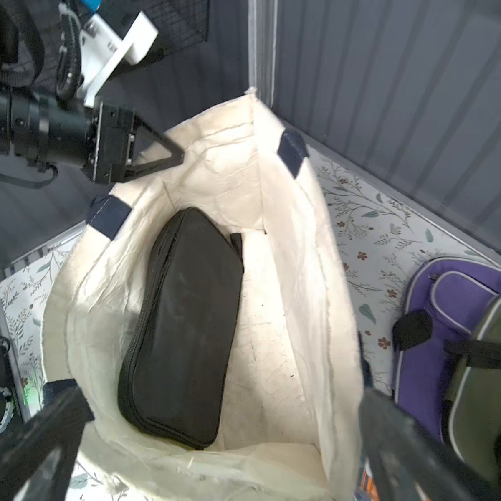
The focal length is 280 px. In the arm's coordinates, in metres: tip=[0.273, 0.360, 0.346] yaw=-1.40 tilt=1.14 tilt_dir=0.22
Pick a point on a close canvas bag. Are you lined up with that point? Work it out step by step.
Close canvas bag: at (302, 416)
Going straight down, the gripper lands at: (250, 465)
Error right in the picture ≈ 0.071 m
Error up in the picture ≈ 0.049 m
Picture right, in the arm's axes = (cos(yaw), sin(yaw)) = (cos(-1.40), sin(-1.40)) = (0.170, -0.985)
Picture up, in the arm's axes = (-sin(yaw), cos(yaw)) = (0.985, 0.170)
Move = error right × picture right + error up × picture up = 0.071 × (0.170, -0.985) + 0.049 × (0.985, 0.170) = (0.060, -0.062) m
New position = tip + move = (0.273, 0.360) + (0.060, -0.062) = (0.333, 0.298) m
Distance to move = √(0.060² + (-0.062)²) = 0.086 m
Lined up (within 0.02 m)? 0.086 ≥ 0.02, so no
